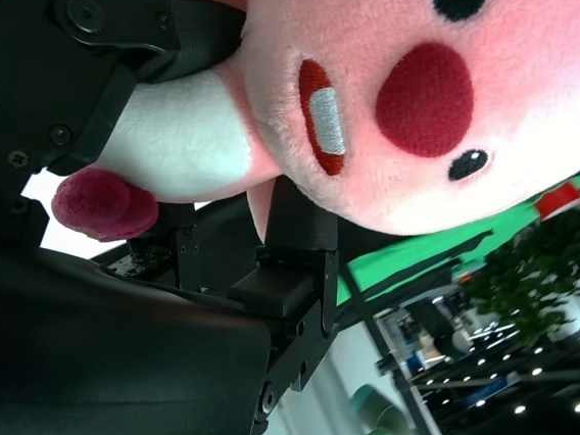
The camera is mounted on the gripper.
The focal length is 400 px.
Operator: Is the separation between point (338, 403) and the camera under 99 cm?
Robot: no
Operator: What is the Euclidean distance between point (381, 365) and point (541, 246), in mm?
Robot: roughly 3904 mm
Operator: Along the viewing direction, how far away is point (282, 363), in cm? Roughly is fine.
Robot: roughly 11 cm
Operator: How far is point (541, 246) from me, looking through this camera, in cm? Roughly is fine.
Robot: roughly 387 cm
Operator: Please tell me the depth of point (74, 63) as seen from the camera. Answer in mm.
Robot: roughly 68 mm
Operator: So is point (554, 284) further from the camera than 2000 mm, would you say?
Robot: yes
